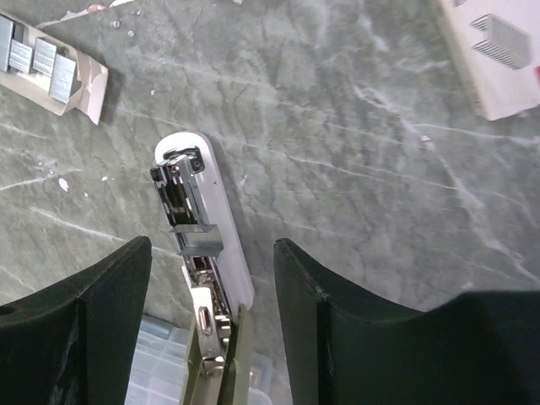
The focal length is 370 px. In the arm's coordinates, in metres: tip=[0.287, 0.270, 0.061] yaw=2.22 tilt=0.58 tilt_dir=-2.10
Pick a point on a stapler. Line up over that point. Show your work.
Stapler: pixel (212, 211)
Spot straight below the gripper: (238, 204)
Offset right in the image: about -0.010 m
Offset up in the image: about 0.001 m
Image right, in the arm's axes = (cos(yaw), sin(yaw)) = (cos(2.22), sin(2.22)) = (-0.605, 0.797)
Image up, in the arm's axes = (-sin(yaw), cos(yaw)) = (-0.797, -0.605)
Move = offset right * image right + offset up * image up = -0.010 * (-0.605, 0.797) + 0.001 * (-0.797, -0.605) = (0.005, -0.009) m
Target = tip + move = (0.287, 0.270) + (0.005, -0.009) = (0.292, 0.261) m
Distance to move = sqrt(0.005^2 + (-0.009)^2) = 0.010 m
Lined up before moving (within 0.02 m)? 0.010 < 0.02, so yes
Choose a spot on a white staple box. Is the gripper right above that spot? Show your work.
White staple box: pixel (511, 46)
Spot straight below the gripper: (238, 204)
Offset right in the image: about 0.102 m
Offset up in the image: about 0.076 m
Image right, in the arm's axes = (cos(yaw), sin(yaw)) = (cos(2.22), sin(2.22)) = (-0.605, 0.797)
Image up, in the arm's axes = (-sin(yaw), cos(yaw)) = (-0.797, -0.605)
Move = offset right * image right + offset up * image up = 0.102 * (-0.605, 0.797) + 0.076 * (-0.797, -0.605) = (-0.122, 0.035) m
Target = tip + move = (0.287, 0.270) + (-0.122, 0.035) = (0.165, 0.305) m
Distance to move = sqrt((-0.122)^2 + 0.035^2) = 0.127 m
Lined up (within 0.02 m)? 0.127 >= 0.02, so no
